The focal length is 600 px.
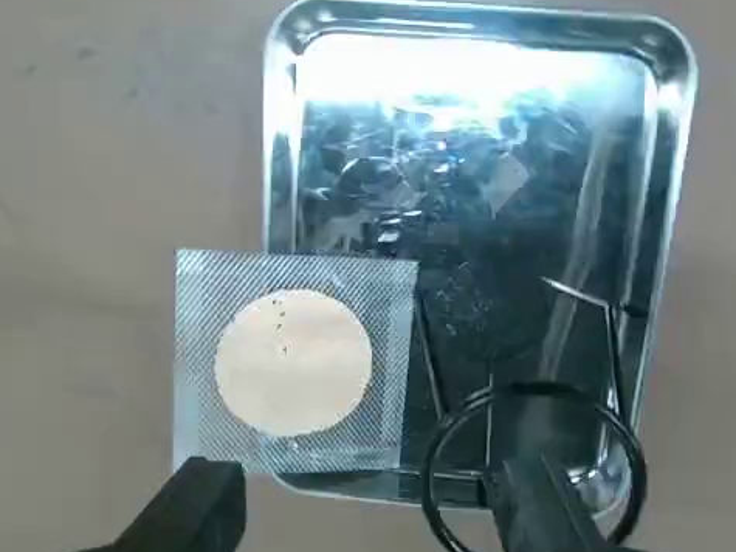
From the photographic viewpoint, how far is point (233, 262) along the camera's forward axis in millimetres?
312

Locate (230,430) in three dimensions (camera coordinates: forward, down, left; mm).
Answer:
(329, 83, 74)

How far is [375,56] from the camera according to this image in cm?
30.5

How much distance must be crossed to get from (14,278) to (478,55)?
0.291 metres

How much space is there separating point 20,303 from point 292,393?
17.4 cm

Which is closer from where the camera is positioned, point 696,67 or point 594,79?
point 696,67

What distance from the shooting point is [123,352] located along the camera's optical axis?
0.363m

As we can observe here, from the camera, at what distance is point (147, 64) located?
1.068ft

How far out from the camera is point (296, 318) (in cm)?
32.1

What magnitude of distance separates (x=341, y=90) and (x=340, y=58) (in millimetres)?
16

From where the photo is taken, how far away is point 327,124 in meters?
0.316

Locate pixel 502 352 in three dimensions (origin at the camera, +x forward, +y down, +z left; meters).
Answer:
(0.327, 0.042, -0.075)

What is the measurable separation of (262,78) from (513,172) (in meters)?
0.140

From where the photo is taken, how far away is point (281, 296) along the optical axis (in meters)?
0.319

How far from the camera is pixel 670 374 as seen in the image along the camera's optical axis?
1.040 feet

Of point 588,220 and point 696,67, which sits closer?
point 696,67

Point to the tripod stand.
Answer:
[533, 445]

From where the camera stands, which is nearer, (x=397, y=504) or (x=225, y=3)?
(x=225, y=3)
